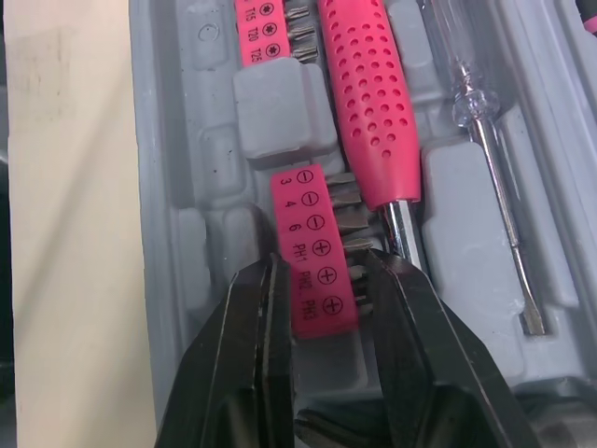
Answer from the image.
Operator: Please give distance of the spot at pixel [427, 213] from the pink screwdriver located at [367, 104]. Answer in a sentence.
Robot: I get 35 mm.
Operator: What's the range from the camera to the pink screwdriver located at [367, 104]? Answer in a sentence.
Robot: The camera is 105 mm from the pink screwdriver located at [367, 104].
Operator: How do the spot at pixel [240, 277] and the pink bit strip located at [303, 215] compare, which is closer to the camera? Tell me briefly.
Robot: The spot at pixel [240, 277], it seems.
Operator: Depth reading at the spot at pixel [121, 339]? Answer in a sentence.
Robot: It's roughly 123 mm from the lens.
